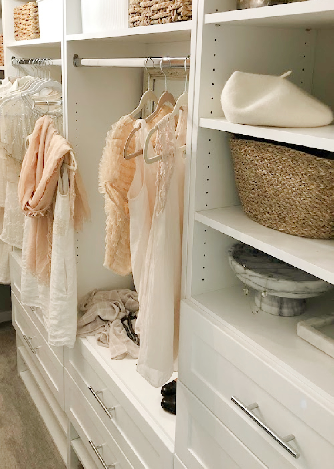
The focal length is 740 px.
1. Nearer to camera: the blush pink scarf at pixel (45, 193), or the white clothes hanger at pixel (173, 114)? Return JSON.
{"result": "white clothes hanger"}
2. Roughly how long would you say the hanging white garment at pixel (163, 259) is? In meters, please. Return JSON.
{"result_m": 0.84}
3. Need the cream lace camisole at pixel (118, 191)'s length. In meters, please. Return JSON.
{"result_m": 0.49}
